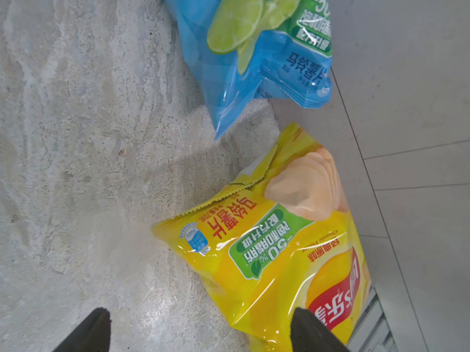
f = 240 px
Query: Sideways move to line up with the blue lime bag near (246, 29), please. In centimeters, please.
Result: right by 2.8 cm
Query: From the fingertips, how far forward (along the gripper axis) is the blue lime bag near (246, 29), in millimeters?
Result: 123 mm
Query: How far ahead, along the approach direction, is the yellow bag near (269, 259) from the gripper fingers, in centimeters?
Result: 6.5 cm
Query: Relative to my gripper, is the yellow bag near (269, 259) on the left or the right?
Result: right
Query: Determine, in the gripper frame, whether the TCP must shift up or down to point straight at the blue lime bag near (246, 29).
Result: up
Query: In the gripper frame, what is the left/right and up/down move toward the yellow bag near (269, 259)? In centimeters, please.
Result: right by 4.6 cm, down by 3.2 cm
